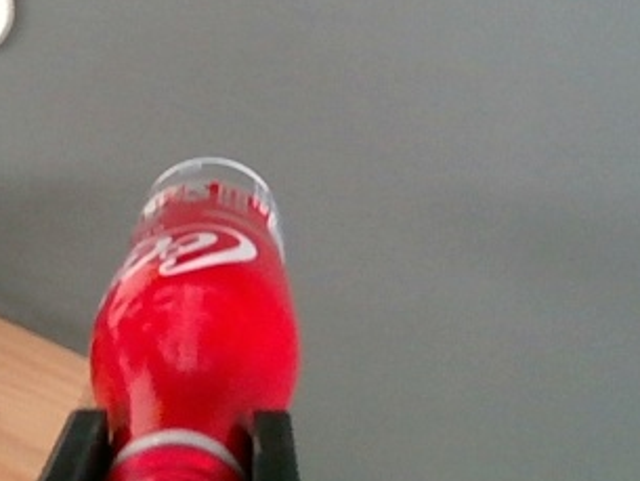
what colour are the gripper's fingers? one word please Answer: black
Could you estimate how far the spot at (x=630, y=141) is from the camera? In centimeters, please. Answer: 64.0 centimeters.
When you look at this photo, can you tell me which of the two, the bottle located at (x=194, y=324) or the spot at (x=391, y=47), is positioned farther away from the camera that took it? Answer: The spot at (x=391, y=47).
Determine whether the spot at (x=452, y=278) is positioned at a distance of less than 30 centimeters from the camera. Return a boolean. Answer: False
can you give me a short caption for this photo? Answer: a gripper holds a bottle by its neck end above a plain surface.
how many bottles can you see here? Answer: there's just one bottle.
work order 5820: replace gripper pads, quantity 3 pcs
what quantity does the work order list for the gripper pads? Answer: 3 pcs
